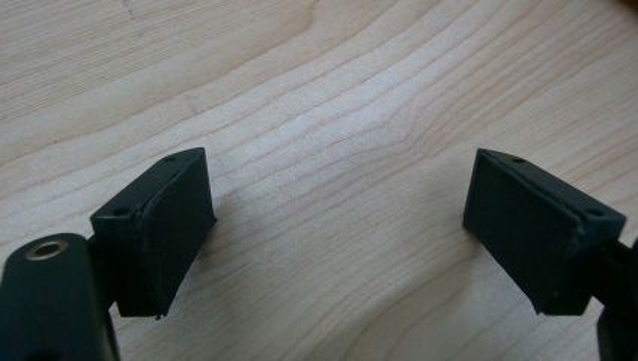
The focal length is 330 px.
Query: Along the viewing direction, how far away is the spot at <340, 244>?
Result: 0.103 meters
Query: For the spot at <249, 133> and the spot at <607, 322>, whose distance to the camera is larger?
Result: the spot at <249, 133>
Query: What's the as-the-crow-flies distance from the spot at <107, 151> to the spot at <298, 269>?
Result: 0.078 meters
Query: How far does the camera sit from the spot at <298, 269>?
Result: 0.099 meters
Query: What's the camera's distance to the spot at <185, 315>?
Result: 0.094 meters
